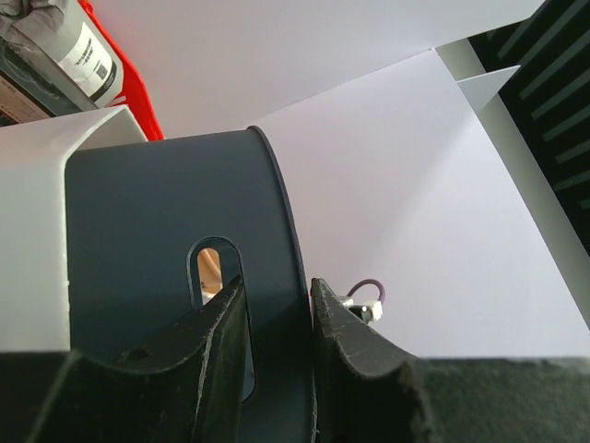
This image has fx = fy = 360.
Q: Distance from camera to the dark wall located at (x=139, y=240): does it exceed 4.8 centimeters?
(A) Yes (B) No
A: A
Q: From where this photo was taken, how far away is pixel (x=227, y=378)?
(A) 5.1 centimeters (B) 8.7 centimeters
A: B
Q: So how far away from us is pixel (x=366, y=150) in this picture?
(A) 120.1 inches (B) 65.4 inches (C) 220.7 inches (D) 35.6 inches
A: D
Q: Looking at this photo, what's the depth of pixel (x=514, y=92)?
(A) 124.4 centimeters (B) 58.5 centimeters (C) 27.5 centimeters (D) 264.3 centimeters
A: D
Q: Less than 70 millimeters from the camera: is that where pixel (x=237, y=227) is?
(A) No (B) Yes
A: A
